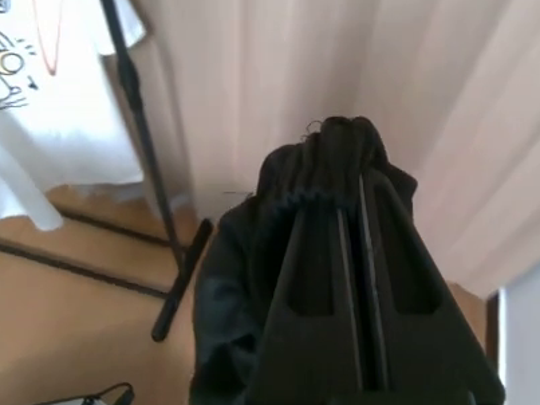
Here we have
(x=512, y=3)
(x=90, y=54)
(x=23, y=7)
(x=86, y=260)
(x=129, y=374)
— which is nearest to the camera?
(x=512, y=3)

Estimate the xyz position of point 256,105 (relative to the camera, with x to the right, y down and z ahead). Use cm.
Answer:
(-2.6, -21.8, 98.9)

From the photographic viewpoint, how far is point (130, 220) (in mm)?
1489

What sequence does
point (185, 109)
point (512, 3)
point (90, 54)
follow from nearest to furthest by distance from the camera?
point (512, 3)
point (90, 54)
point (185, 109)

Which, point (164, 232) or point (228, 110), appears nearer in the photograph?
point (228, 110)

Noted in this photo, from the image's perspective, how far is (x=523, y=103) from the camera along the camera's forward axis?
0.750 metres

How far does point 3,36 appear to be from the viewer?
2.579 ft

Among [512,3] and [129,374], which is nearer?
[512,3]

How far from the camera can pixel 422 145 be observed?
918 millimetres

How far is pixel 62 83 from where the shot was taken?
90.7 cm

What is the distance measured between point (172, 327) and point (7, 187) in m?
0.582

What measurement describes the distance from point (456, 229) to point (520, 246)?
0.176 meters

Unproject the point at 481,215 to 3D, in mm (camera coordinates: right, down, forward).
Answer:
(535, 32, 1058)

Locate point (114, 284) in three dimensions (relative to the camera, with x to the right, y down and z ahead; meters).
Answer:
(-0.459, 0.247, 1.365)

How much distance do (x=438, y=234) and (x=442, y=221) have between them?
6.1 cm

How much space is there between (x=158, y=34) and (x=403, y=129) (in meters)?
0.531

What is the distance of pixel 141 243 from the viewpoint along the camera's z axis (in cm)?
144.3

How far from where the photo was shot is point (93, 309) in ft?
4.348

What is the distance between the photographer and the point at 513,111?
2.528ft

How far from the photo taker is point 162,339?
4.215ft

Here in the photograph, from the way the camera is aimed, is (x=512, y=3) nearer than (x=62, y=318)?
Yes

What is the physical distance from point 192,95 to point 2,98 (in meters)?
0.362

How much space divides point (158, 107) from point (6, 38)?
15.86 inches
